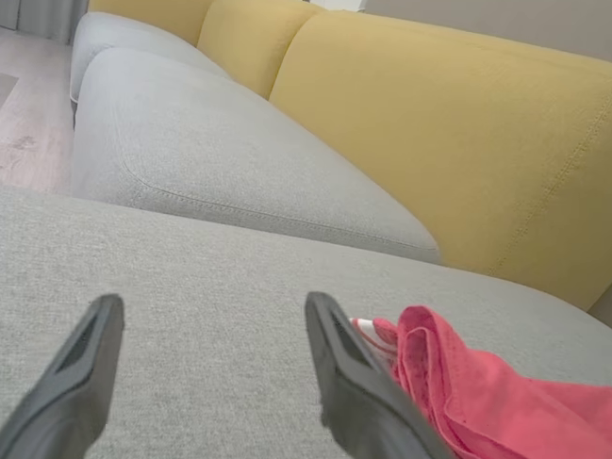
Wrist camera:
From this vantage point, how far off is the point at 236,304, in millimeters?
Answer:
It's about 280 mm away.
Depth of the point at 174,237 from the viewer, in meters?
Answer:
0.35 m, roughly.
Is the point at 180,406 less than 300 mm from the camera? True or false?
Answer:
true
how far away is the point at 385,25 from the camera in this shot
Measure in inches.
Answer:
That's 48 in.
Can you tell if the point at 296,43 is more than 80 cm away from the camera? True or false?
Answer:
true
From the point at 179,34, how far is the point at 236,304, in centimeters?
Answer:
I'd say 262 cm.
